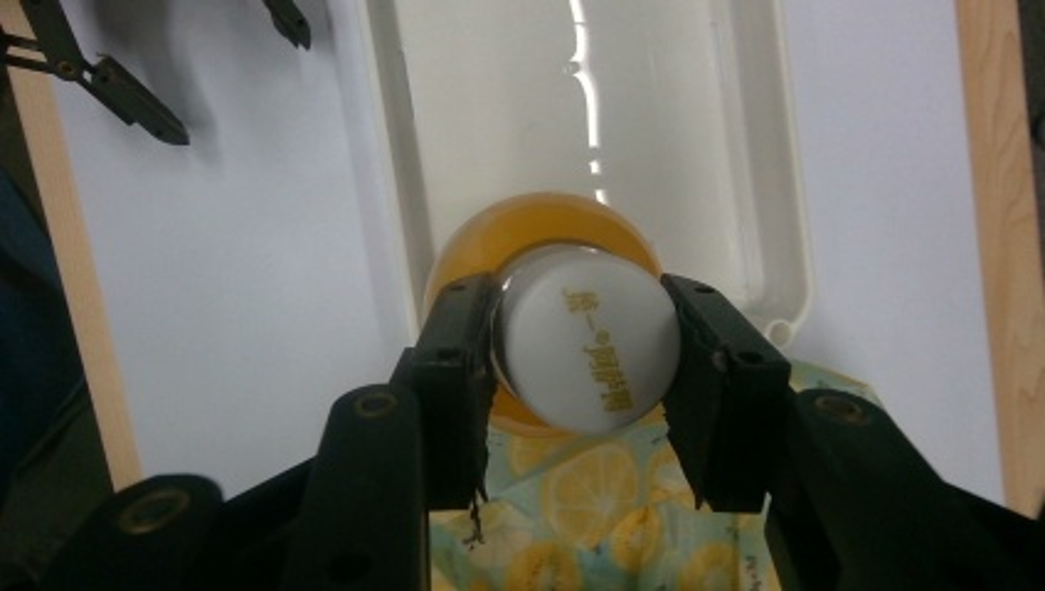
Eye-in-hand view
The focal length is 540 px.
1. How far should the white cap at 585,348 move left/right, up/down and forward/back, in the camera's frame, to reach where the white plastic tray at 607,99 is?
right by 3.6 cm / up by 11.4 cm / forward by 19.9 cm
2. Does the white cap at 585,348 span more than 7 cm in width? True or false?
false
